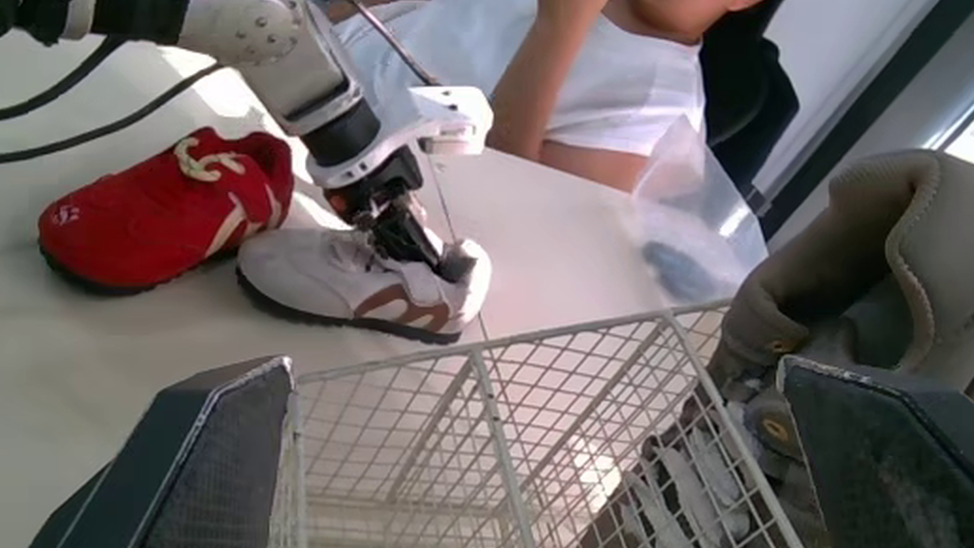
Input: How far should the jaws open to grab the red shoe located at [181, 209]?
Output: 67 mm.
Input: how long the red shoe located at [181, 209] is?
Output: 156 mm.
Input: Give me the depth of the red shoe located at [181, 209].
Output: 409 mm.
